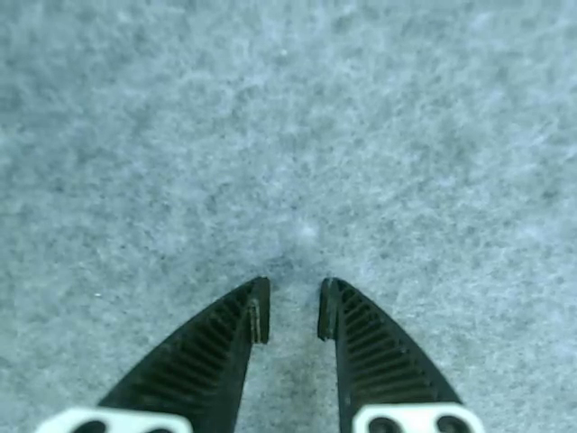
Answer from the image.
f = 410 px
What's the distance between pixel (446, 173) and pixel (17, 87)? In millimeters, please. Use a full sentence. The 3D distance between pixel (446, 173) and pixel (17, 87) comes to 111 millimeters.
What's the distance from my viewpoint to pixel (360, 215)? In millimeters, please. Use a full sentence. Pixel (360, 215) has a depth from the camera of 112 millimeters.
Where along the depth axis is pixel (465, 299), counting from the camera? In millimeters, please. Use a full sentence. The depth of pixel (465, 299) is 123 millimeters.
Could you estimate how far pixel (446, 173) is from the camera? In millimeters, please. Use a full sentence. The z-distance from the camera to pixel (446, 173) is 107 millimeters.
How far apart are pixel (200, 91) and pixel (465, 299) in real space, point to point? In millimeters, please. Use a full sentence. The segment joining pixel (200, 91) and pixel (465, 299) has a length of 96 millimeters.
